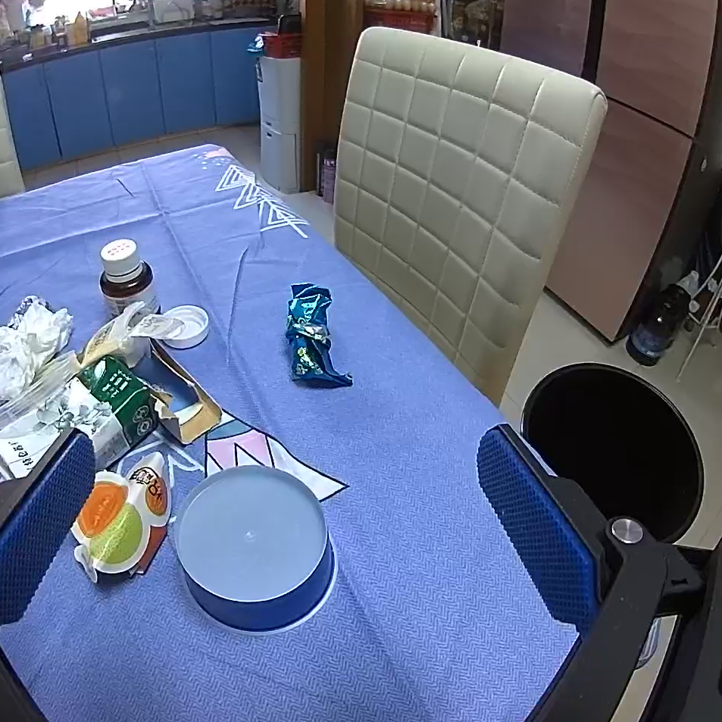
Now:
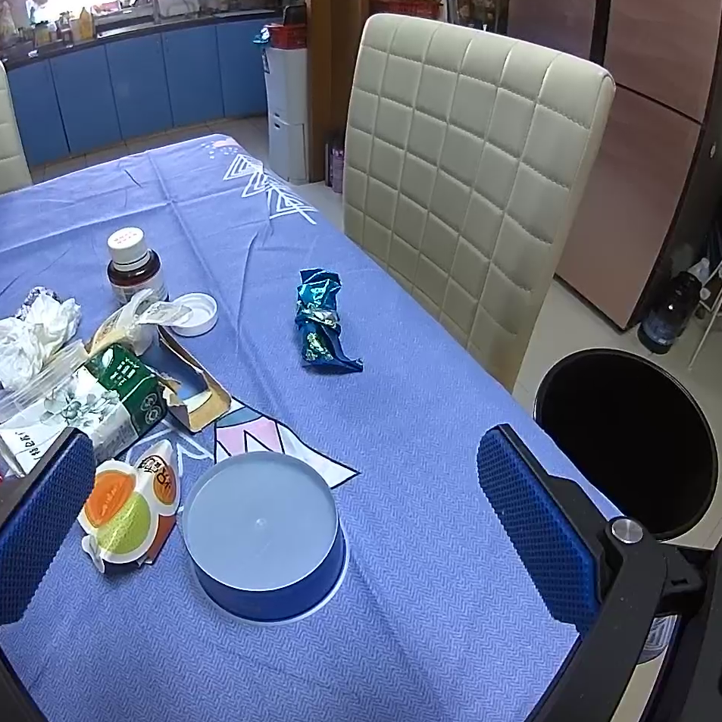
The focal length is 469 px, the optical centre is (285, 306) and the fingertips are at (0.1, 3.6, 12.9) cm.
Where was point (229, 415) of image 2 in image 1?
[220, 428]
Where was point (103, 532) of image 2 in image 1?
[95, 543]
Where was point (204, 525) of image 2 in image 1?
[195, 536]
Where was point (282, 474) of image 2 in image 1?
[272, 487]
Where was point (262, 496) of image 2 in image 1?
[252, 509]
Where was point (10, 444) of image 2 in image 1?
[3, 453]
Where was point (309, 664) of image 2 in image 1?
[298, 672]
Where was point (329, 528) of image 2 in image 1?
[318, 540]
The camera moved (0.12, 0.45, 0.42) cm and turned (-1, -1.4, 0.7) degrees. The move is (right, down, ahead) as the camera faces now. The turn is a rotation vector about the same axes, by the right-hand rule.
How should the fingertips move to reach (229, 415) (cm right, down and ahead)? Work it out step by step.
Match in image 1: (220, 428)
Lens distortion: small
With the camera's turn undone = (220, 428) rotated by (1, 1.4, -0.7) degrees = (233, 420)
Parallax in y = 420 - 415 = 5 px, too small to triangulate
Depth ≈ 30.2 cm
Right of the camera ≈ -3.6 cm
Down from the camera ≈ 7.2 cm
Offset = (right, down, depth) - fingertips = (-3.6, 7.2, 30.2) - (0.1, 3.6, 12.9) = (-3.7, 3.6, 17.3) cm
Between the fingers? no
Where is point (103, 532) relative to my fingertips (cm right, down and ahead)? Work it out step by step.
Match in image 1: (95, 543)
Lens distortion: too large to triangulate
Depth ≈ 20.4 cm
Right of the camera ≈ -9.2 cm
Down from the camera ≈ 11.5 cm
Offset = (right, down, depth) - fingertips = (-9.2, 11.5, 20.4) - (0.1, 3.6, 12.9) = (-9.3, 7.9, 7.5) cm
Between the fingers? no
